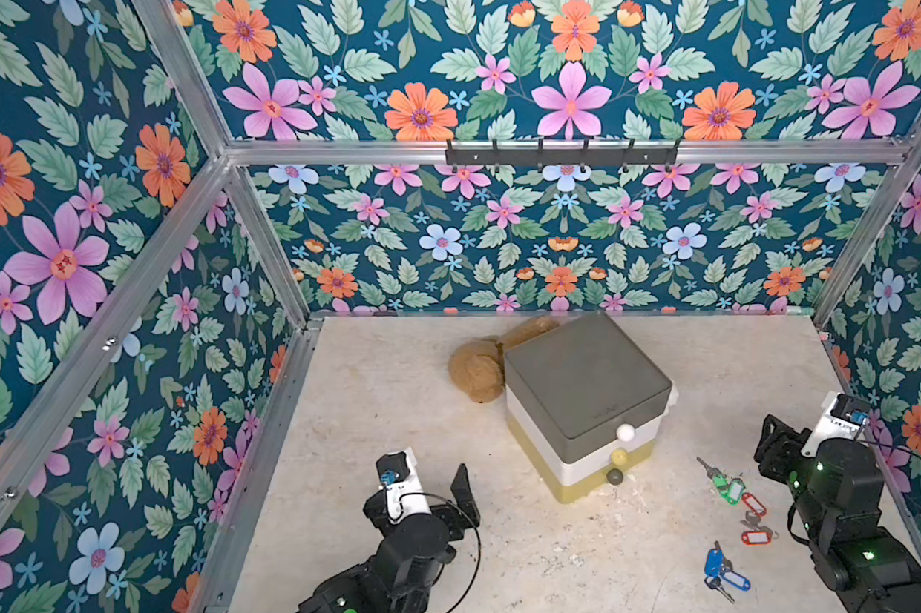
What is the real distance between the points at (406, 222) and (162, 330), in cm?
46.4
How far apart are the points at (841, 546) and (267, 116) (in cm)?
104.3
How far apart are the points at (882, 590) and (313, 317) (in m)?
1.161
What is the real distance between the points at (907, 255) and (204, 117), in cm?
124.4
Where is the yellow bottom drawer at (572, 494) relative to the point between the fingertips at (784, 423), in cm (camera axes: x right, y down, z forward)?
-29.9, 13.7, 14.0
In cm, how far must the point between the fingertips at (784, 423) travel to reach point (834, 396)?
12.1
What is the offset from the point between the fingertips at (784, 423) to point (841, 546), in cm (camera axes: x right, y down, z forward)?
-3.8, 10.8, -21.4
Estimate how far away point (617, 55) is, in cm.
84.0
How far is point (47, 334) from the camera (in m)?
0.636
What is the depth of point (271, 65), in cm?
85.1
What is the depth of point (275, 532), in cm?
91.7
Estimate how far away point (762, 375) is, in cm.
112.9
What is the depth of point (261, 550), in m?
0.910
